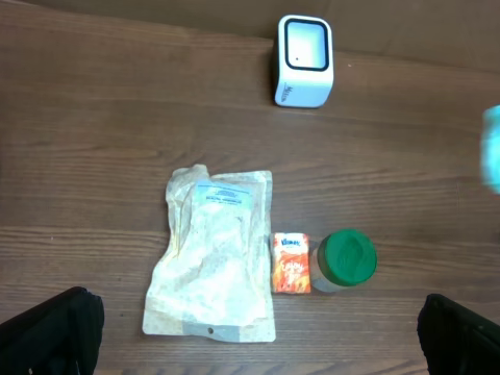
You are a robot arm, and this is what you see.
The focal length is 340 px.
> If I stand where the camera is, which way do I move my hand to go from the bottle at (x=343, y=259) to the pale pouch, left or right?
left
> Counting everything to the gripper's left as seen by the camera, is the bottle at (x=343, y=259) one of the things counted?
no
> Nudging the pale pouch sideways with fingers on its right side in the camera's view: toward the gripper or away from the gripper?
away from the gripper
